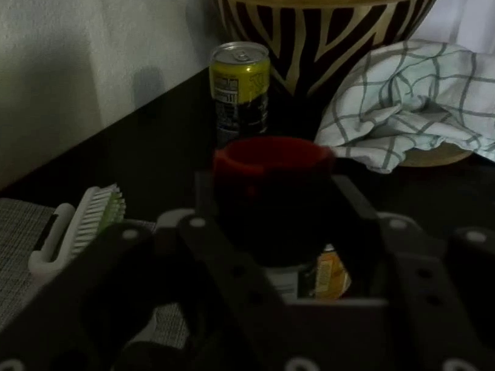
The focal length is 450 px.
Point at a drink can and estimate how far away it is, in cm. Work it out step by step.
Location: (240, 86)
Endpoints: (211, 96), (267, 91)
Size in the image = sqrt((267 - 211)^2 + (96 - 91)^2) = 56 px
Real size: about 5.3 cm
Depth = focal length * real size / size in the image = 450 * 5.3 / 56 = 42.6 cm
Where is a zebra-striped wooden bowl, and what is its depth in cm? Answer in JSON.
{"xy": [331, 43], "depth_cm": 53.6}
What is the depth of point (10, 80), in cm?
48.8
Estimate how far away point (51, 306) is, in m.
0.091
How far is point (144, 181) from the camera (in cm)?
51.3
